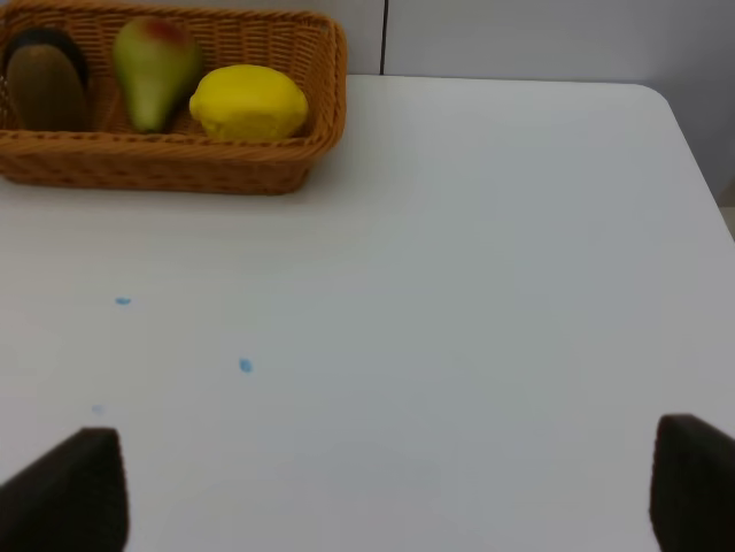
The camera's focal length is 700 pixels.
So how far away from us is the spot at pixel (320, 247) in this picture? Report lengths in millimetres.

517 millimetres from the camera.

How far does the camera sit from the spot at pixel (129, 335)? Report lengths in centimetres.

It's 45.4 centimetres away.

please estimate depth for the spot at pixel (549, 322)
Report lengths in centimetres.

The camera is 48.4 centimetres from the spot at pixel (549, 322).

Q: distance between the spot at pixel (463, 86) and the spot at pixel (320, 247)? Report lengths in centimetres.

The distance is about 25.3 centimetres.

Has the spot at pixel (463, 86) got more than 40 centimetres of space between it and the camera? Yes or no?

yes

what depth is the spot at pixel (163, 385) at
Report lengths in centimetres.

The spot at pixel (163, 385) sits about 43.1 centimetres away.

